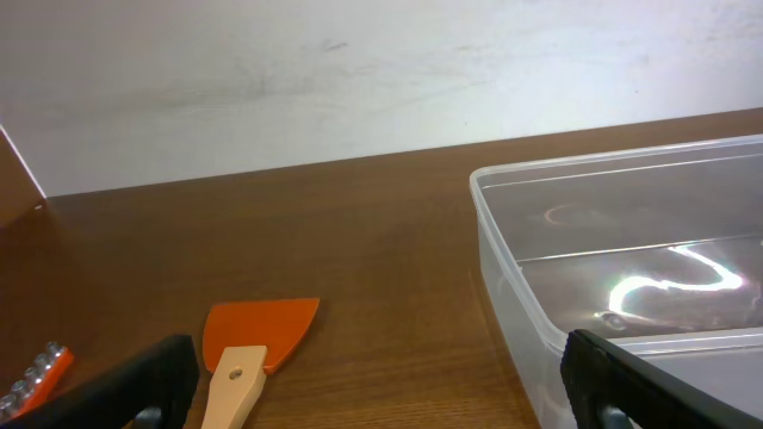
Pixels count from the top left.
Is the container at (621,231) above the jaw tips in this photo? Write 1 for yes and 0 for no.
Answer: 1.
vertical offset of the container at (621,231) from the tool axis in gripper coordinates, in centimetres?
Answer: For the arm to point straight at the container at (621,231), its up/down shift in the tool frame is 9.5 cm down.
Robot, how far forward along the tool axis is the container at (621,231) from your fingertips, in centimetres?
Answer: Approx. 23.9 cm.
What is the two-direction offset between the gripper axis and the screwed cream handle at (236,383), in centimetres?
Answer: It's 10.2 cm to the left and 15.1 cm down in the gripper's frame.
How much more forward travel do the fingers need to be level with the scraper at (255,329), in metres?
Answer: About 0.169 m, forward only.
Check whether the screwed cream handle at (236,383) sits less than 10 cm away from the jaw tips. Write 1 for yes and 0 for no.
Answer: 0
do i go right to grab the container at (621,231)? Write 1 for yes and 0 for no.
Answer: 1
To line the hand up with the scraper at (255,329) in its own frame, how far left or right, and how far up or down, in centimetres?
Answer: The in-plane displacement from the gripper axis to the scraper at (255,329) amounts to 10.3 cm to the left and 14.8 cm down.
